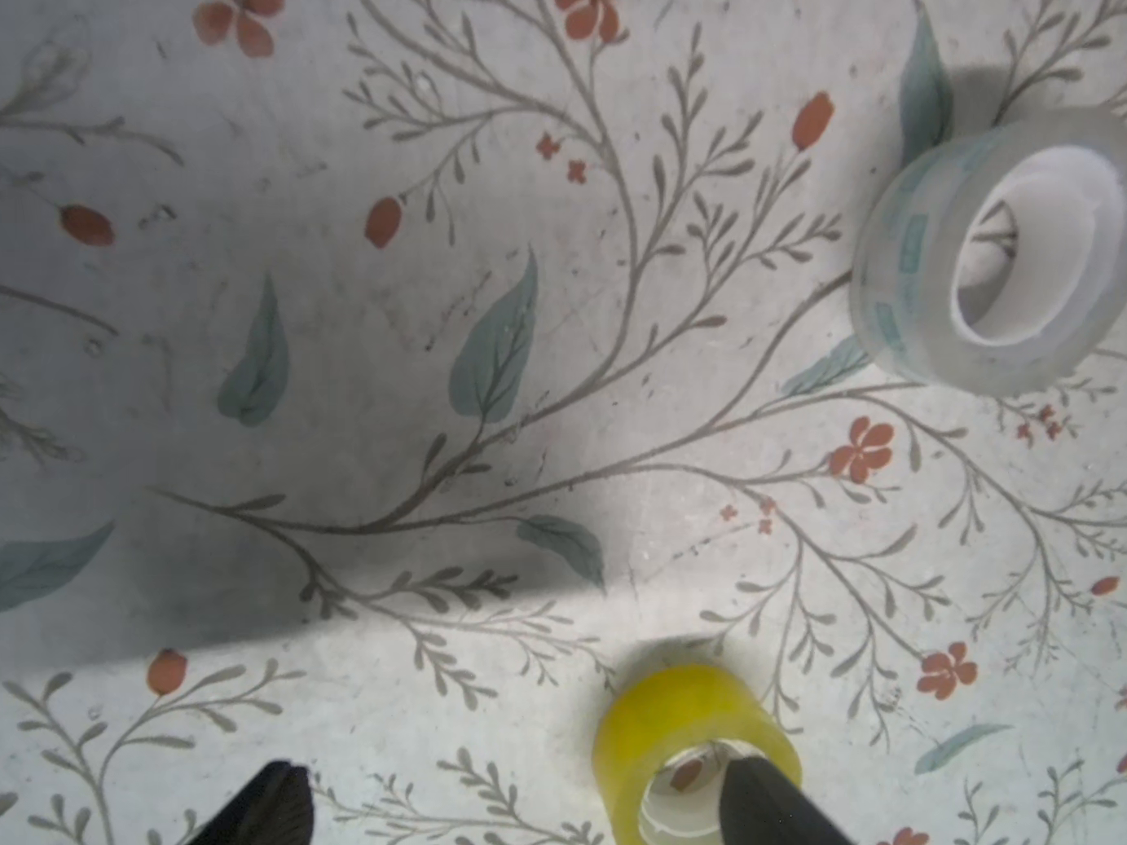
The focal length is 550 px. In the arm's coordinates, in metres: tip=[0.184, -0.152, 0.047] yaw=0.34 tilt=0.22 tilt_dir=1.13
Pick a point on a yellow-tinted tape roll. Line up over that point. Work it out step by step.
Yellow-tinted tape roll: pixel (692, 706)
Going straight down, the gripper lands at: (484, 652)
Gap right in the picture ≈ 0.047 m
Gap up in the picture ≈ -0.010 m
Picture right, in the arm's axes = (cos(yaw), sin(yaw)) = (cos(0.34), sin(0.34)) = (0.943, 0.333)
Picture up, in the arm's axes = (-sin(yaw), cos(yaw)) = (-0.333, 0.943)
Move = gap right * picture right + gap up * picture up = 0.047 * (0.943, 0.333) + (-0.010) * (-0.333, 0.943) = (0.048, 0.006) m
Target = tip + move = (0.184, -0.152) + (0.048, 0.006) = (0.232, -0.146) m
Distance to move = sqrt(0.048^2 + 0.006^2) = 0.048 m
Already lined up (within 0.02 m)? 0.048 >= 0.02, so no
